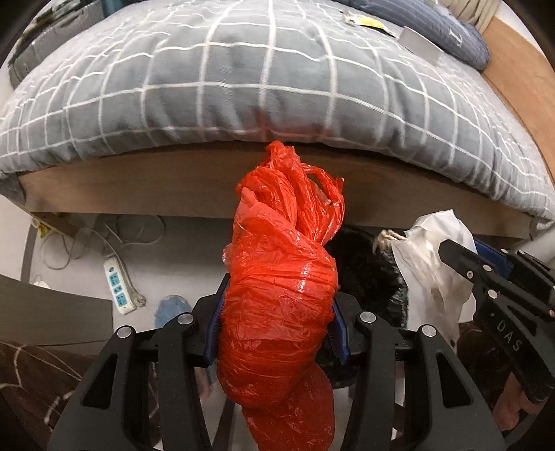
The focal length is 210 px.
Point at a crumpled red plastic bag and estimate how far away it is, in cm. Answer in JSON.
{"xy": [281, 277], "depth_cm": 8.1}
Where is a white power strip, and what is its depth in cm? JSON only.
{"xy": [119, 284], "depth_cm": 47.9}
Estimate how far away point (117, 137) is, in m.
0.135
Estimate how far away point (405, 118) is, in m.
0.138
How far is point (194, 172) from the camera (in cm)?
22.4
